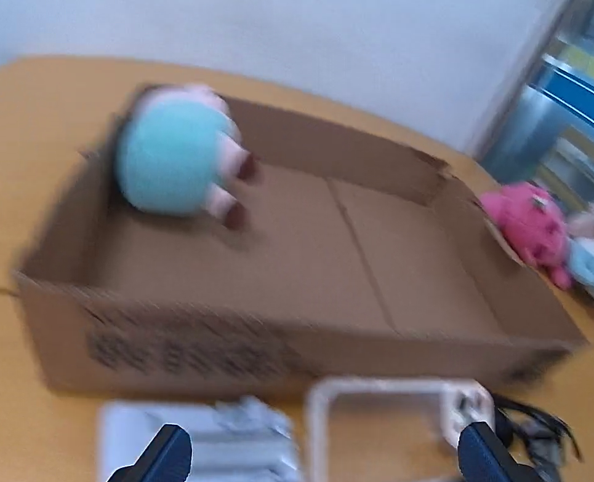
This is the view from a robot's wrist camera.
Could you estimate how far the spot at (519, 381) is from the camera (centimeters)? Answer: Looks like 28.3 centimeters.
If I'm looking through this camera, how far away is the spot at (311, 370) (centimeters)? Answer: It's about 20.3 centimeters away.
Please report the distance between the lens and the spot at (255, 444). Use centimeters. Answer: Somewhere near 17.9 centimeters.
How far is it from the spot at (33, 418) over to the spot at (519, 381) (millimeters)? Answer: Around 380 millimeters, point to point.
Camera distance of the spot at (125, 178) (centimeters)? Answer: 28.6 centimeters from the camera.
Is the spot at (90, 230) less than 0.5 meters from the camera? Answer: Yes
